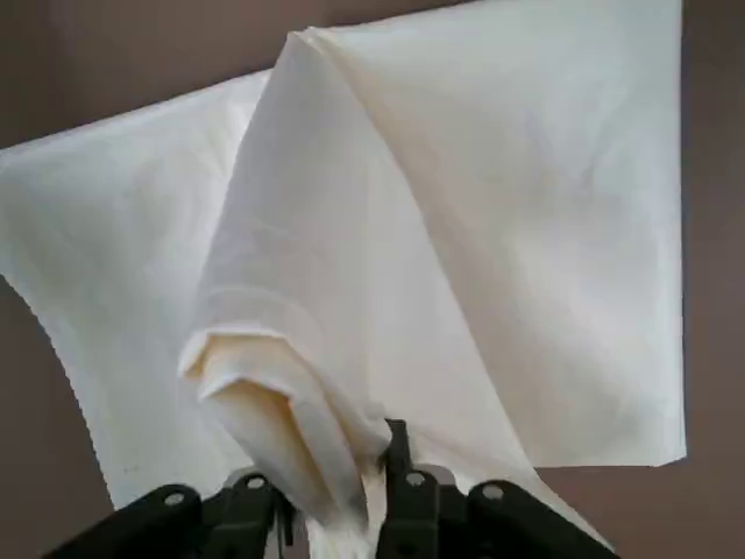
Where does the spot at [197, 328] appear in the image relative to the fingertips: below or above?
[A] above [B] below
[A]
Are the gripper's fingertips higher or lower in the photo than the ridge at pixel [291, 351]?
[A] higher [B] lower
[B]
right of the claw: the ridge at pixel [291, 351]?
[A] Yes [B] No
[B]
